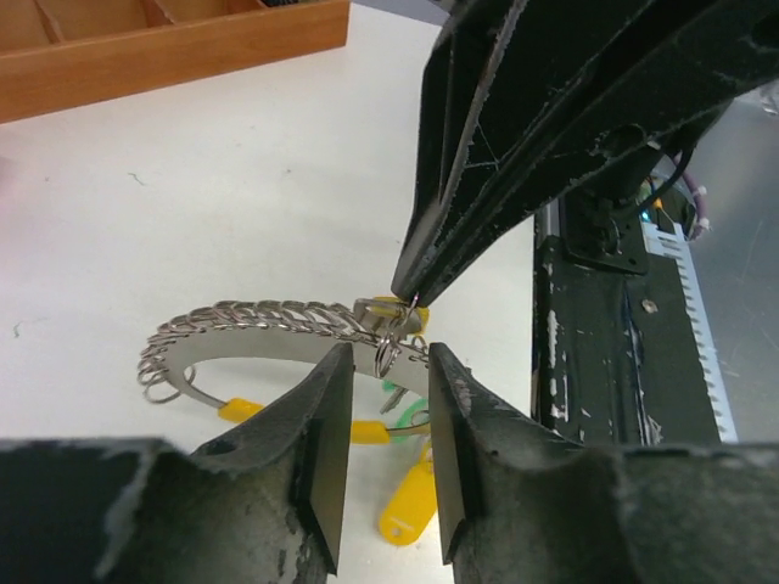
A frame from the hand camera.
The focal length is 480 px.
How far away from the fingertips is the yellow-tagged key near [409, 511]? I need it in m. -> Around 0.125 m.
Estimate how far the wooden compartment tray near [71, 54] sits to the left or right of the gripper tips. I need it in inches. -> 9.4 in to the left.
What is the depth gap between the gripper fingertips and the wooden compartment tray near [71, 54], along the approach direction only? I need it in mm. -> Around 282 mm.
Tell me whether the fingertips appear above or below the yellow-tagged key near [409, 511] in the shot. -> Above.
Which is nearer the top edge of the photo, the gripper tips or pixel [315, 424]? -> The gripper tips.
